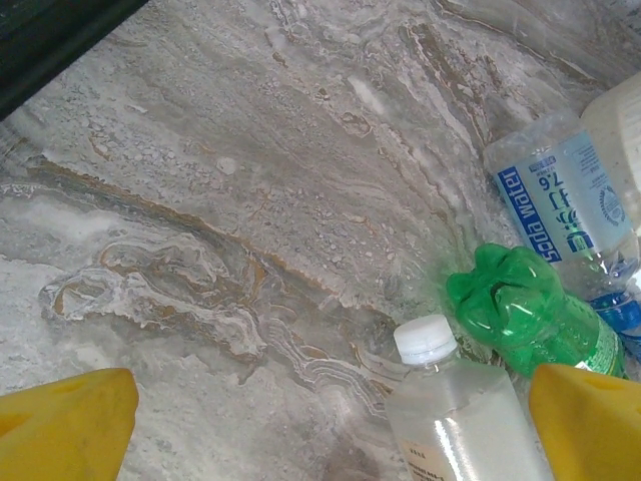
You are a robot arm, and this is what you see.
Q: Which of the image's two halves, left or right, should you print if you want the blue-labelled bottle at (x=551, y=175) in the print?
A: right
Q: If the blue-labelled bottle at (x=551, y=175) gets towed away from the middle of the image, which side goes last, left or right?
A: left
